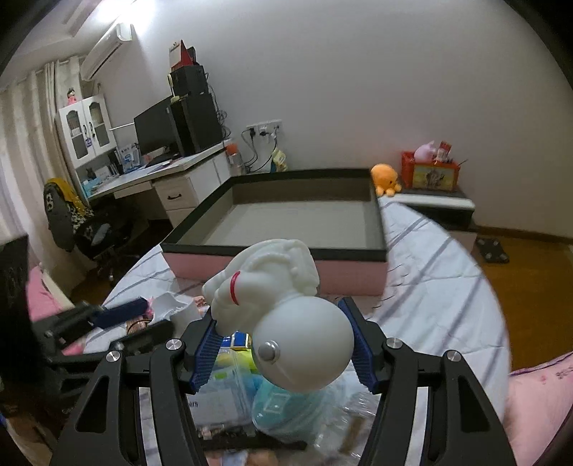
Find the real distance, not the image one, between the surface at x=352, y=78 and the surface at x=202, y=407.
~1400mm
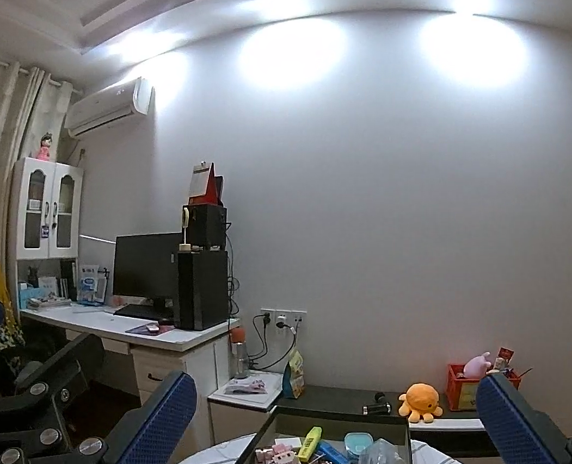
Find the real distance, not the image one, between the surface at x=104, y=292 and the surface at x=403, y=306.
~1899mm
